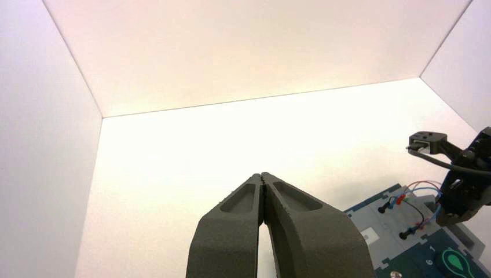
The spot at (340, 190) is 0.0 cm above the work surface.
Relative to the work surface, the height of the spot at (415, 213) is 9.2 cm.
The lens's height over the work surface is 56.3 cm.
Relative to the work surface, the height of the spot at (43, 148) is 19.7 cm.
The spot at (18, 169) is 22.9 cm above the work surface.
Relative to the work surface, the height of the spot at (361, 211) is 9.2 cm.
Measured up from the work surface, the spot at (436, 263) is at 9.5 cm.
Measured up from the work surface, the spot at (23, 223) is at 17.8 cm.
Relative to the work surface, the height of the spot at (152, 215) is 0.0 cm.
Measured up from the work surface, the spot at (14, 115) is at 27.8 cm.
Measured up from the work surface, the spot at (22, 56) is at 31.8 cm.
